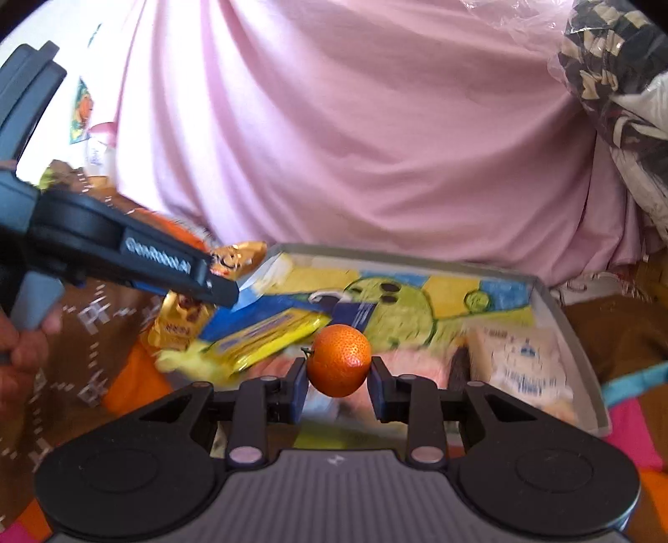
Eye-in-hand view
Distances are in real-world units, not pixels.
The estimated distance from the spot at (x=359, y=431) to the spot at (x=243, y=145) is 0.380 m.
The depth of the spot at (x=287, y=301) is 0.350 m.
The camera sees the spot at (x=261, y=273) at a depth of 0.372 m.
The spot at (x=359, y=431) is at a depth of 0.173 m.
